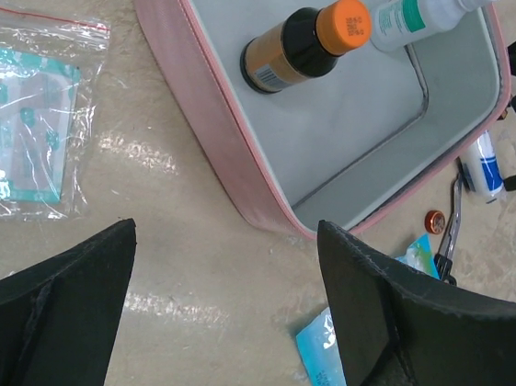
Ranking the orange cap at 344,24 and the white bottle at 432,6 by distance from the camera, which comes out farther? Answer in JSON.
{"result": "white bottle"}

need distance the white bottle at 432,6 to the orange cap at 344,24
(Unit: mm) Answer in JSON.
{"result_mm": 133}

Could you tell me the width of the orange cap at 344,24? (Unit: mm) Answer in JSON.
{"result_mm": 32}

